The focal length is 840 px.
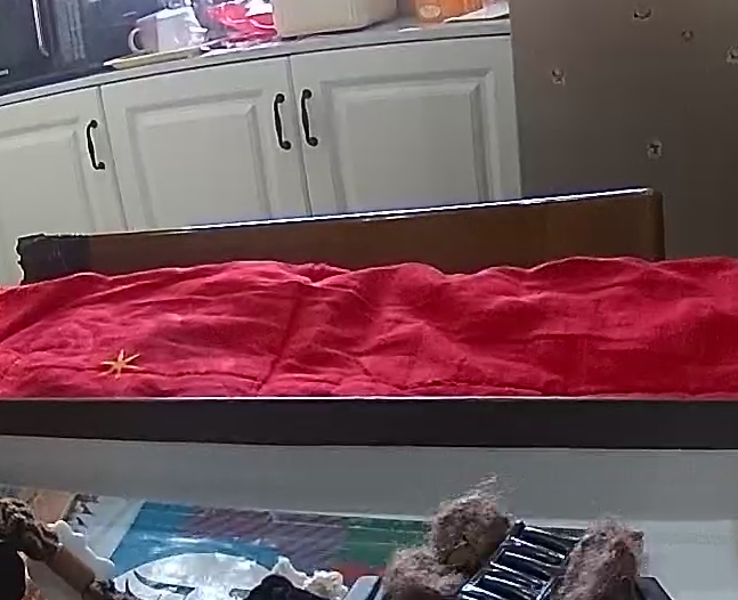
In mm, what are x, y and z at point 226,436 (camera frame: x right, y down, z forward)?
(-45, 41, 261)

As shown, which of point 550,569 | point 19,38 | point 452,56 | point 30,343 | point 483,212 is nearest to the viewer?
point 550,569

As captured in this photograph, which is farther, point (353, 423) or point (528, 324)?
point (528, 324)

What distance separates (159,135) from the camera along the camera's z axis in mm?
1753

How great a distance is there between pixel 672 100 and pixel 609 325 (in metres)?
0.886

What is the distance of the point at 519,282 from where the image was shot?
0.398 metres

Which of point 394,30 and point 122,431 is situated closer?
point 122,431

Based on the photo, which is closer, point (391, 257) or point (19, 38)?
point (391, 257)

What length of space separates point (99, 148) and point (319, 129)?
520mm

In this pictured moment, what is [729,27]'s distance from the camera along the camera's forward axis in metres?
1.051

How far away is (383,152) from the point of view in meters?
1.643

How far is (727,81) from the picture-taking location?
42.52 inches

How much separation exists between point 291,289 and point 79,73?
157.1 cm

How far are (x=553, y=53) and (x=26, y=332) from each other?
901mm

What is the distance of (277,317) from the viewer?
39.2 centimetres

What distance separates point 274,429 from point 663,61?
3.334 feet

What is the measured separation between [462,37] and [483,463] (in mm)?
1389

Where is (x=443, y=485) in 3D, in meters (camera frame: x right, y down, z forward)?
(0.021, 0.053, 0.241)

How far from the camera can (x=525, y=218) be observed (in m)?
0.502

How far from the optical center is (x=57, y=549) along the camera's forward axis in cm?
19.6

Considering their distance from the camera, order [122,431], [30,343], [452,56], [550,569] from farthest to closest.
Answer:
[452,56]
[30,343]
[122,431]
[550,569]

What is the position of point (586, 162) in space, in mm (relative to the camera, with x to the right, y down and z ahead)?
(308, -202, 1189)

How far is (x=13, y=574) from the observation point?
0.577 feet
